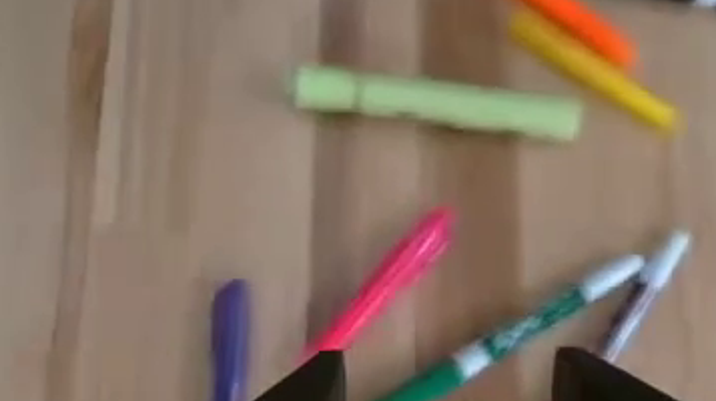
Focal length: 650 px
To get to the pink marker near (384, 279), what vertical direction in the photo does the green-capped white marker near (500, 343) need to move in? Format: JSON
Answer: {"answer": "up"}
Judging by the photo, is the short purple marker near (227, 335) more to the left or more to the right than the green-capped white marker near (500, 343)? Format: JSON
Answer: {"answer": "left"}
Would a rightward motion of the gripper carry it away from the pink marker near (384, 279)? Format: JSON
Answer: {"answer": true}
